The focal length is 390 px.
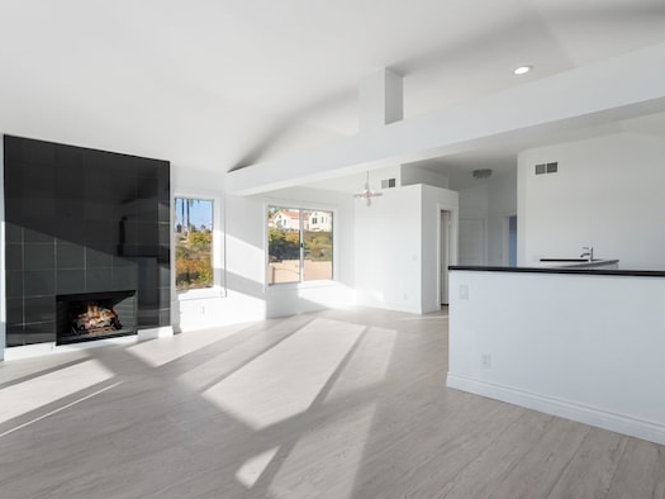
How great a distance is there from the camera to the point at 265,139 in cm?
592

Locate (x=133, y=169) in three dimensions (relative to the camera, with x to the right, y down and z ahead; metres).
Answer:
(-2.74, -1.10, 5.33)

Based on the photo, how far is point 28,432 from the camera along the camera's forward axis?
2553mm

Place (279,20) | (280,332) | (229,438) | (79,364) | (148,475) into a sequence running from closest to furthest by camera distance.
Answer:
1. (148,475)
2. (229,438)
3. (279,20)
4. (79,364)
5. (280,332)

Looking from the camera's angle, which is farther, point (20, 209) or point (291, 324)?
point (291, 324)

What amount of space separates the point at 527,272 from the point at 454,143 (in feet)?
4.03

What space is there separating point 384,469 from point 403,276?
5.78 m

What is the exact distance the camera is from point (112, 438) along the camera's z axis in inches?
98.3

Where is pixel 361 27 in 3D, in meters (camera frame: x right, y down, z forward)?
(0.23, -1.79, 3.24)

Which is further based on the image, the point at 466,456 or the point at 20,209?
the point at 20,209

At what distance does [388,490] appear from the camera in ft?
6.52

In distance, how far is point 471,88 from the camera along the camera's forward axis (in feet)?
14.8

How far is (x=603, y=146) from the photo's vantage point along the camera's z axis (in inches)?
252

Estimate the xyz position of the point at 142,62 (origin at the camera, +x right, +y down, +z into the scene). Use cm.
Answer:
(-182, -178, 372)

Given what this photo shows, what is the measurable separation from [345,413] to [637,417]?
1914mm

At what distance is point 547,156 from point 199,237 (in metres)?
6.08

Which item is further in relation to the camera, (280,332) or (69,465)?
(280,332)

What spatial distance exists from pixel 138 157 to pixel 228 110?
1.50 m

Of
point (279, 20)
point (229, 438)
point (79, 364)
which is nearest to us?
point (229, 438)

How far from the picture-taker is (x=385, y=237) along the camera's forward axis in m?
8.16

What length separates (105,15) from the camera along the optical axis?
3074mm

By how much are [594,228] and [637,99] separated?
14.9ft

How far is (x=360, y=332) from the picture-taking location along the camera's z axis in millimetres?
5839
